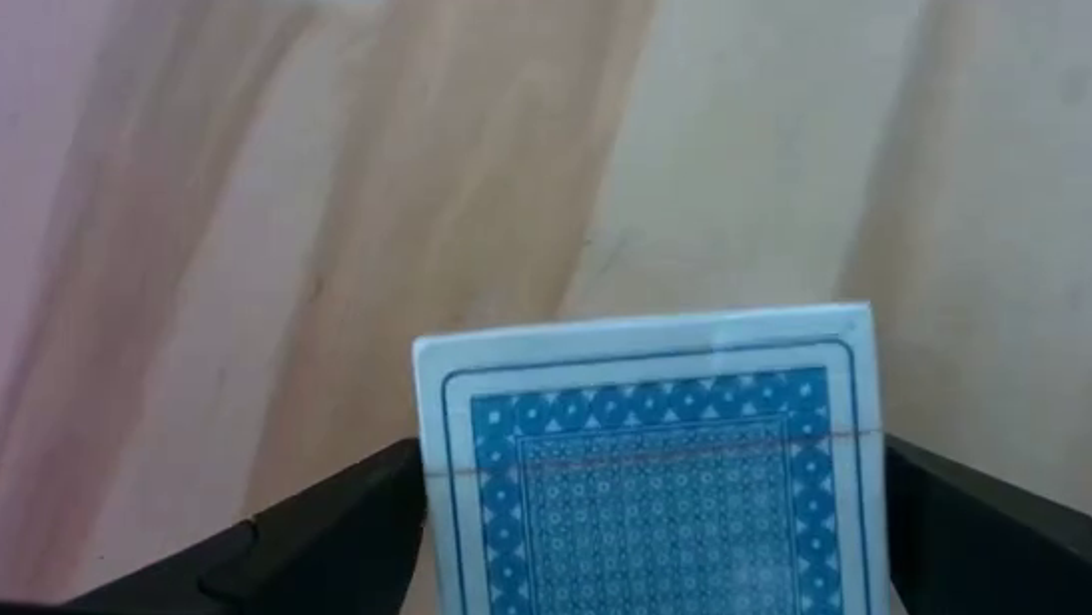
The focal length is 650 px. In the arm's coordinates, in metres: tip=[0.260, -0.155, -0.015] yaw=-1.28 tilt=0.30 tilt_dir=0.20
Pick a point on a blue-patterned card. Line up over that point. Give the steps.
Blue-patterned card: at (651, 446)
Going straight down, the gripper lands at: (648, 462)
Offset right in the picture: about -0.001 m
Offset up in the picture: about 0.007 m
Picture right, in the arm's axes = (cos(yaw), sin(yaw)) = (cos(-1.28), sin(-1.28)) = (0.287, -0.958)
Picture up, in the arm's axes = (-sin(yaw), cos(yaw)) = (0.958, 0.287)
Move = offset right * picture right + offset up * picture up = -0.001 * (0.287, -0.958) + 0.007 * (0.958, 0.287) = (0.006, 0.003) m
Target = tip + move = (0.260, -0.155) + (0.006, 0.003) = (0.266, -0.152) m
Length of the move = sqrt(0.006^2 + 0.003^2) = 0.007 m
Lined up before the move (within 0.02 m)? 0.007 < 0.02, so yes
